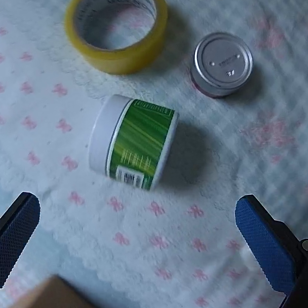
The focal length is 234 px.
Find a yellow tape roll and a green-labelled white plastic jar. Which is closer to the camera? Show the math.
Yellow tape roll: at (117, 24), depth ≈ 22.1 cm
Green-labelled white plastic jar: at (134, 143), depth ≈ 15.3 cm
Depths: 15.3 < 22.1
Closer to the camera: green-labelled white plastic jar
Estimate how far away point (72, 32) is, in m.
0.19
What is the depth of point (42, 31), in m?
0.23
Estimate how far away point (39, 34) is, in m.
0.23
